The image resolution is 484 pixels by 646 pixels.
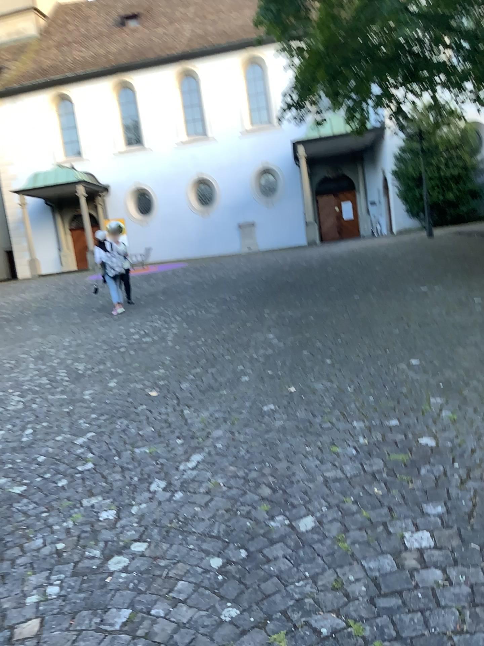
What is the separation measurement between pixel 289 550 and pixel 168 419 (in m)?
1.86

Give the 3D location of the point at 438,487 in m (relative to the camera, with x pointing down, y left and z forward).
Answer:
(0.77, -0.89, 2.41)

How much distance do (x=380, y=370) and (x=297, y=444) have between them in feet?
4.24

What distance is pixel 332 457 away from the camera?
287 cm

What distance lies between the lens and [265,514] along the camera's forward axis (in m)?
2.44

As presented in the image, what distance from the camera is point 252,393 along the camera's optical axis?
4109 millimetres

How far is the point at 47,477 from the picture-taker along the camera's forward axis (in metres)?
3.22

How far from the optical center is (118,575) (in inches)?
86.0

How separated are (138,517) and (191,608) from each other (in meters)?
0.75

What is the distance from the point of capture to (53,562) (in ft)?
7.70

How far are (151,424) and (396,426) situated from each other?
1.70 meters

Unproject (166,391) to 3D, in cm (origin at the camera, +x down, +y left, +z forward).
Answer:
(63, 63, 451)

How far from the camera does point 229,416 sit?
3.72m

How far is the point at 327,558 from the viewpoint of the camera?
207 centimetres

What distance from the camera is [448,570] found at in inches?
74.5

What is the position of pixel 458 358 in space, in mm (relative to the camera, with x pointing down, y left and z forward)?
(324, -1664, 4102)

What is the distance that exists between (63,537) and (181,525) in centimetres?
57
